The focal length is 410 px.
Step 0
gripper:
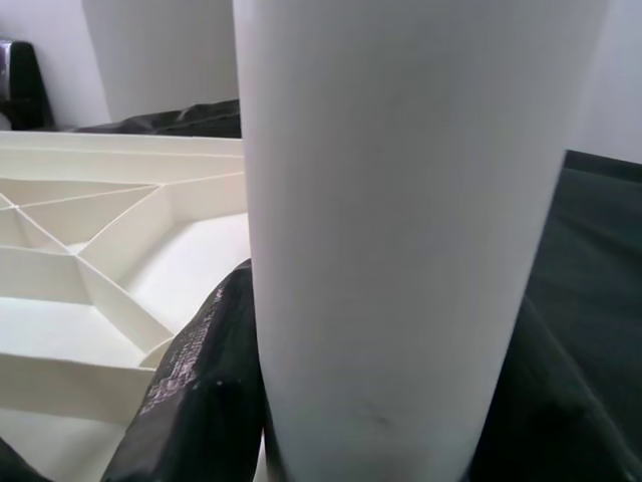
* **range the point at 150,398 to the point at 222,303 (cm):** 2
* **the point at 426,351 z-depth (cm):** 5
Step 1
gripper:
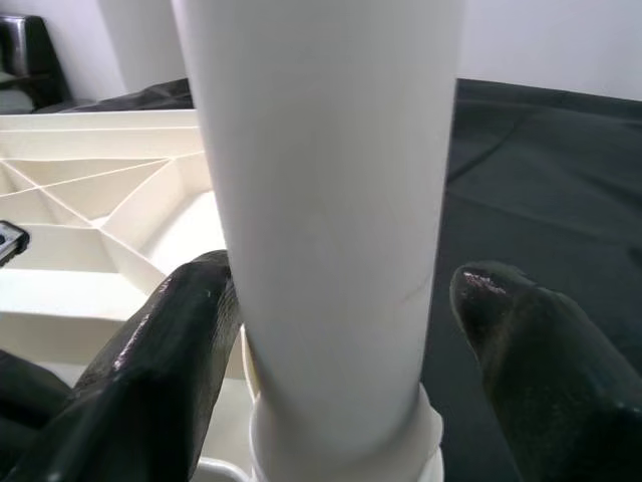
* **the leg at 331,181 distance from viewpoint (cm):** 5
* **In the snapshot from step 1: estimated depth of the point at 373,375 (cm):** 7
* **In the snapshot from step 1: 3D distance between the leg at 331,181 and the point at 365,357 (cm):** 3
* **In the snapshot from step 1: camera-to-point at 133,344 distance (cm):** 6
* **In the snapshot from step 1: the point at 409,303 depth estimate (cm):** 6
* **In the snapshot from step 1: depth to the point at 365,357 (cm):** 6
